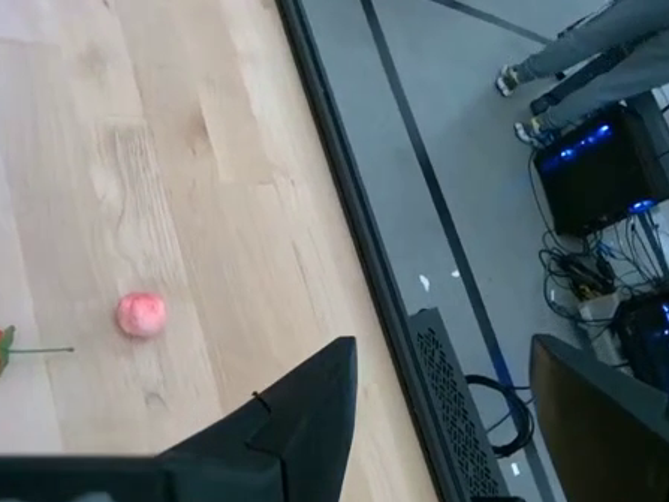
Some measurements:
- Forward distance along the gripper's axis, fingertips to the small pink ball at x=142, y=309 in cm? Use a full sentence.
- Ignoring sideways offset, the small pink ball at x=142, y=309 is ahead of the fingertips along the gripper's axis by 18.4 cm.
- distance left right from fingers to the small pink ball at x=142, y=309 in cm? Use a full sentence.
- Compared with the fingertips, the small pink ball at x=142, y=309 sits off to the side by 17.1 cm left.
